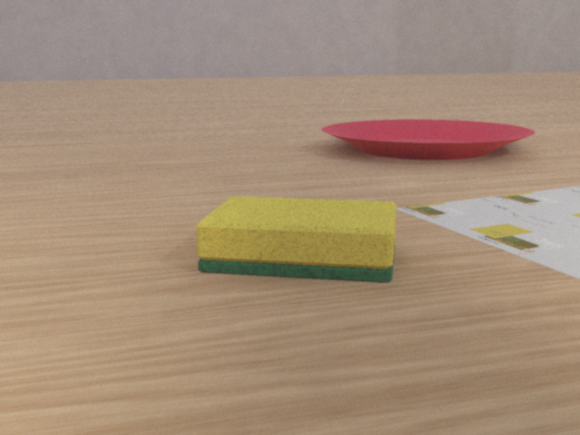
Q: I want to know how far the sponge at (299, 238) is from the camera. A rough figure will do.
A: approx. 276 mm
Q: the plate at (427, 134) vs the point at (201, 268), which is further away
A: the plate at (427, 134)
Q: Where along the depth axis is the point at (360, 130), counting from the camera? A rough figure will do.
A: approx. 713 mm
Q: Which is more close to camera, the point at (359, 234) or the point at (391, 150)?
A: the point at (359, 234)
